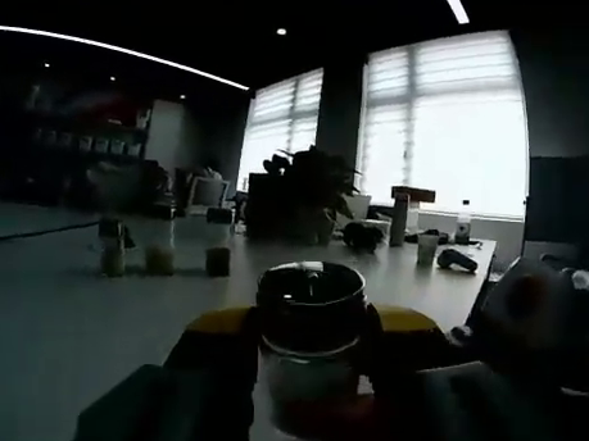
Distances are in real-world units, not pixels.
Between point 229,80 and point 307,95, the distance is 1.40 meters.
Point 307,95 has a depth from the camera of 3.33 meters.
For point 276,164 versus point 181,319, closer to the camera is point 181,319.
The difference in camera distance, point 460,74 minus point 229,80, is -1.88 meters.
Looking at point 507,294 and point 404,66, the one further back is point 404,66.
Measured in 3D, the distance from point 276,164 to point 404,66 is 2.23 meters.
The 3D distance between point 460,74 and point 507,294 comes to 2.63 meters.
